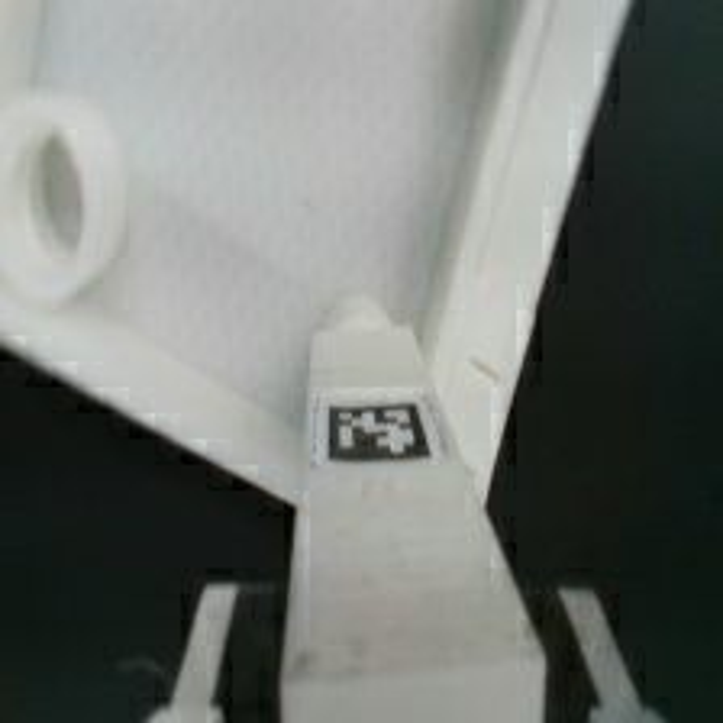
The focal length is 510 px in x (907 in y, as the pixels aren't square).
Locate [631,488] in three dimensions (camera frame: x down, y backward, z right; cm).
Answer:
(3.0, -20.6, 10.7)

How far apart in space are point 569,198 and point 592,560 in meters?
0.084

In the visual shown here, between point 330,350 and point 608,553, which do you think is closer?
point 330,350

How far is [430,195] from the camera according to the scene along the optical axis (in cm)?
18.5

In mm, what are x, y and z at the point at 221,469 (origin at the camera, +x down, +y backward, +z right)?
(24, -194, -55)

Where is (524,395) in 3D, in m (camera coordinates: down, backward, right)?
(0.009, -0.198, 0.061)

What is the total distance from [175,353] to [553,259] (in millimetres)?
141

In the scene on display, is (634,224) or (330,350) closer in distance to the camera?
(330,350)

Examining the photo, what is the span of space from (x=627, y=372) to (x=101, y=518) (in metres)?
0.204

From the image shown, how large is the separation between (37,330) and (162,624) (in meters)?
0.079

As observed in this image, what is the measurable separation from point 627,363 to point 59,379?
8.39 inches

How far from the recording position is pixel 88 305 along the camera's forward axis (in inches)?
7.06

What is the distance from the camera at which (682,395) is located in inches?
7.97

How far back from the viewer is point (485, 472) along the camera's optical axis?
0.568 feet

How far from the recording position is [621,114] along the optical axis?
186 millimetres

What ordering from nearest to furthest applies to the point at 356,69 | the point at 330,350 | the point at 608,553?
the point at 330,350, the point at 356,69, the point at 608,553

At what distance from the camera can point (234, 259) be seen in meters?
0.183

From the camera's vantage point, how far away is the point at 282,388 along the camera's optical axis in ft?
0.624

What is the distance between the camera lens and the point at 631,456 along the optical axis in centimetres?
20.5

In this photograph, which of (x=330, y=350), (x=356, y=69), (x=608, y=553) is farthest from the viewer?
(x=608, y=553)

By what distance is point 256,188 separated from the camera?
18.0 centimetres

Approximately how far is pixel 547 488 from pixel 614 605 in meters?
0.043
